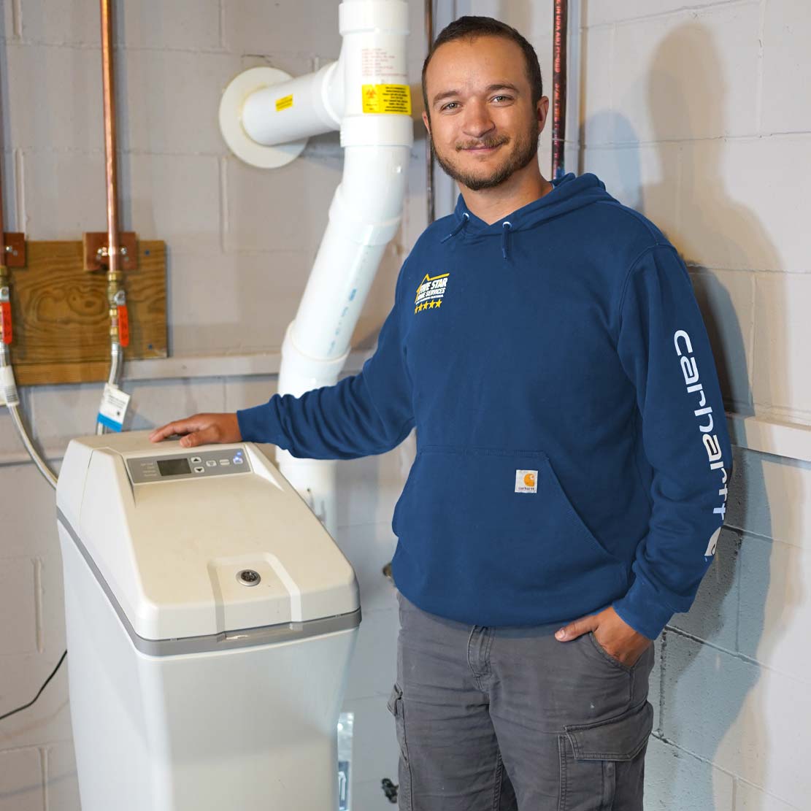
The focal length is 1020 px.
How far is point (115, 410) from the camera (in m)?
1.94
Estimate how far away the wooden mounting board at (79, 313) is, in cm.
193.9
